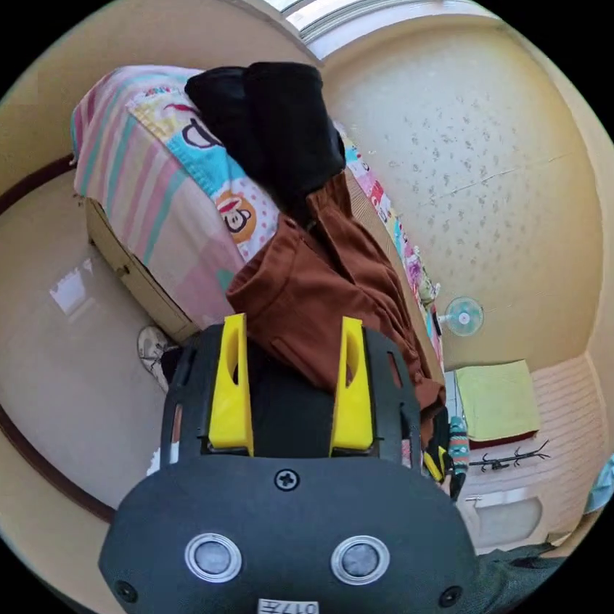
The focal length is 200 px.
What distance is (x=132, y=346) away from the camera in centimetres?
60.5

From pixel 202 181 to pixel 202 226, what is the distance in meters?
0.072

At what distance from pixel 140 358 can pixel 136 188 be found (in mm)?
647

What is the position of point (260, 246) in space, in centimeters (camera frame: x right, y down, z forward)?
(-7.1, -9.6, 30.7)

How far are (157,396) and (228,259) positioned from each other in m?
0.715

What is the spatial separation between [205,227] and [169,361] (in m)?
0.488

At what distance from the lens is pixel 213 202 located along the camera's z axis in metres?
0.261

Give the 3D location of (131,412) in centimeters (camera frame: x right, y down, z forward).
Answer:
(-66.0, 38.9, 52.1)

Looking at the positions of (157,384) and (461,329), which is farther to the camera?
(461,329)

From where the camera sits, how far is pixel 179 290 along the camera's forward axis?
41.6cm

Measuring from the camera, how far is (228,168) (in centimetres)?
27.0

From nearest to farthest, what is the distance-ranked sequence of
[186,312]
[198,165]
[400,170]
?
[198,165] < [186,312] < [400,170]

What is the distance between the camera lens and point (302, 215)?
0.375 metres

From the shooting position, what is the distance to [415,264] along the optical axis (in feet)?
4.957

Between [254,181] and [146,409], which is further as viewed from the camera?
[146,409]

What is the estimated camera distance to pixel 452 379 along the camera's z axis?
230.8 cm

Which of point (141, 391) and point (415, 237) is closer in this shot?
point (141, 391)

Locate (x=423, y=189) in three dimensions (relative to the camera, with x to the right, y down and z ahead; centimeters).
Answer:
(108.4, -110.2, 154.5)

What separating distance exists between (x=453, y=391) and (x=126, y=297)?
331.9 centimetres

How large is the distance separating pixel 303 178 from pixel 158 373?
77.1cm

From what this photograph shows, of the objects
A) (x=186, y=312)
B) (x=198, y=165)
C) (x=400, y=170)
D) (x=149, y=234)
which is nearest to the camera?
(x=198, y=165)

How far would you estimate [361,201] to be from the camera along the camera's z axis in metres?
0.940

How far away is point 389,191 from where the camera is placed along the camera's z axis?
5.554 feet
